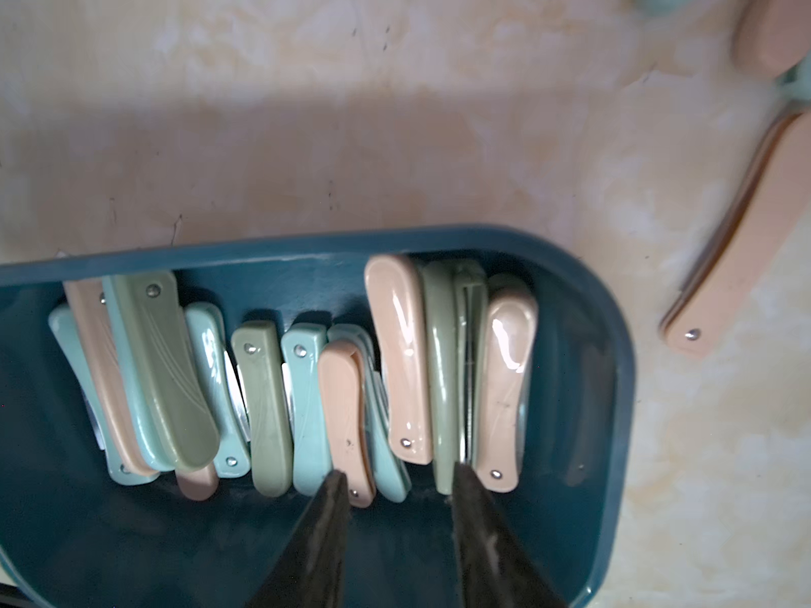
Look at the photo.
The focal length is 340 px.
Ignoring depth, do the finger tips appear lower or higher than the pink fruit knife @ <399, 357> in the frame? Lower.
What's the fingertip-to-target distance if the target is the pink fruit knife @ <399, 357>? 6.2 centimeters.
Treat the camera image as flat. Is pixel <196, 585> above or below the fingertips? Below.
